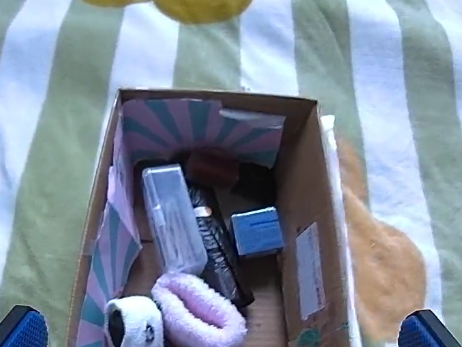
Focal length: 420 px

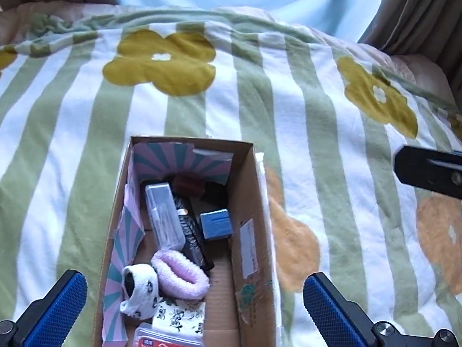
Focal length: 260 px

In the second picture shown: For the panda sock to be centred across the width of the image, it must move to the right.
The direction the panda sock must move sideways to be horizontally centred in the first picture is right.
